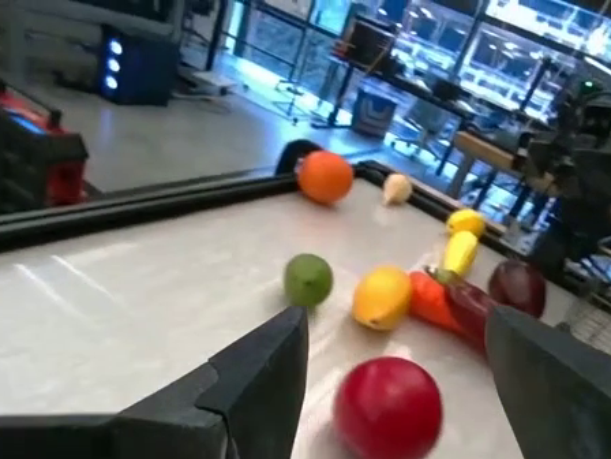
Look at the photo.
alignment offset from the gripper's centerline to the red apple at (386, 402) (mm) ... right 7; down 117
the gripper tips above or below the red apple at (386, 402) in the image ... above
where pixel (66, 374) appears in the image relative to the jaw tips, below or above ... below
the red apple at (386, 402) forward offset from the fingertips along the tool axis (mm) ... 117
